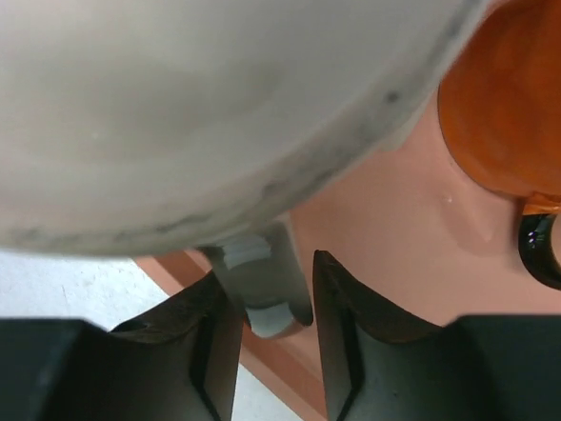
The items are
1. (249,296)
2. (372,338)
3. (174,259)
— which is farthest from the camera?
(174,259)

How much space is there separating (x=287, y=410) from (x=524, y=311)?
0.435 feet

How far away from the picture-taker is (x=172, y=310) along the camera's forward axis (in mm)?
86

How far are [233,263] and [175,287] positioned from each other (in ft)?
0.272

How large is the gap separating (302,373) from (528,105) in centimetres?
14.4

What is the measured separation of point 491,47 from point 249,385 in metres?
0.189

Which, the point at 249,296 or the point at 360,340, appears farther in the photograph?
the point at 249,296

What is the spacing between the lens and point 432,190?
174 mm

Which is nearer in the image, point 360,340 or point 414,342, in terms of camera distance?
point 414,342

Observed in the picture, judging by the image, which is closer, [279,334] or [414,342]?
[414,342]

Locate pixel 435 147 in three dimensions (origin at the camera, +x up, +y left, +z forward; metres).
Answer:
(0.029, -0.072, 0.171)

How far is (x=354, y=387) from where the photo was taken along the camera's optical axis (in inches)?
2.60

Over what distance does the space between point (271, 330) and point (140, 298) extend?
11.0 cm

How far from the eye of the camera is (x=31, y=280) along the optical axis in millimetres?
188

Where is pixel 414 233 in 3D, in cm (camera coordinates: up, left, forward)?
(-1.1, -6.4, 17.6)

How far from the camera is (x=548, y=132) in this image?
11.1 cm

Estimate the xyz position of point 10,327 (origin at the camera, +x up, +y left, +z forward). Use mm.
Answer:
(-10, 24, 34)

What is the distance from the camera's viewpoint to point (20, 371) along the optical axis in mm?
31

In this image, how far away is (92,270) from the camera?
188 mm

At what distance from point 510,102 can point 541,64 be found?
0.017 meters

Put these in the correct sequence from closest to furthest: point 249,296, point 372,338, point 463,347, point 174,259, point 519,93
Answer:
point 463,347 < point 372,338 < point 249,296 < point 519,93 < point 174,259

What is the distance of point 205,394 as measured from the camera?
0.072 meters

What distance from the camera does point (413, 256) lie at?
178mm
